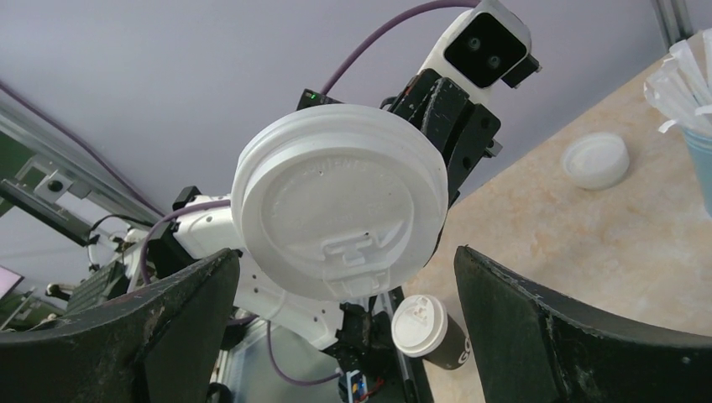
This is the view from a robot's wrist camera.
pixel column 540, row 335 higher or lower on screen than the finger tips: lower
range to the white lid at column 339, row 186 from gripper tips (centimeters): 3
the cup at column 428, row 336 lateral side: right
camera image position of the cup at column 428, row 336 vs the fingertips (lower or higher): lower
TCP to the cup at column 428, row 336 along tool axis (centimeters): 10
